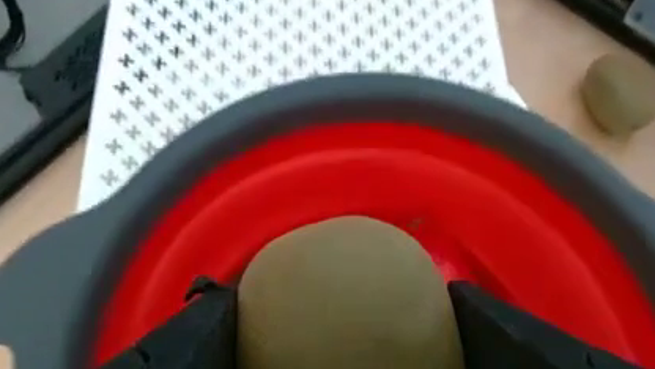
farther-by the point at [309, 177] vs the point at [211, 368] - 100 mm.
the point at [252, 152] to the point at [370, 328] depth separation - 75 mm.
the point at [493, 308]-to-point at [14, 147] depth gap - 249 mm.
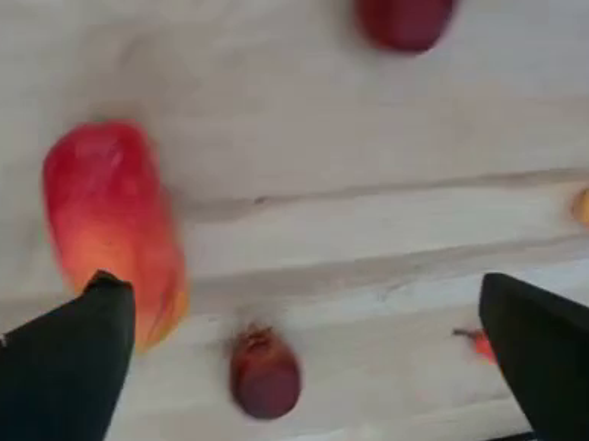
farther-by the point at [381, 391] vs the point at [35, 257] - 107 mm.
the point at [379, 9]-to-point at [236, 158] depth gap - 47 mm.
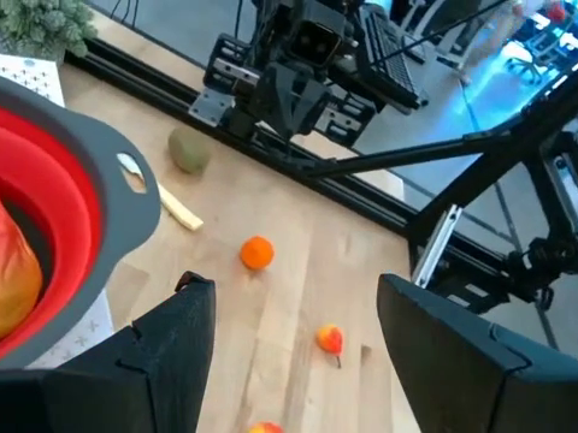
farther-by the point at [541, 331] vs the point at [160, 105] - 1809 mm.
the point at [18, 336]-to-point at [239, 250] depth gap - 348 mm.
